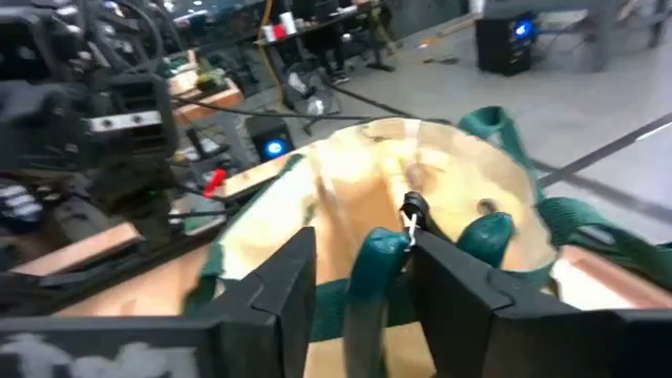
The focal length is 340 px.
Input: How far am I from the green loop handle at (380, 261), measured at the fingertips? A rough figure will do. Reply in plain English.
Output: 16 millimeters.
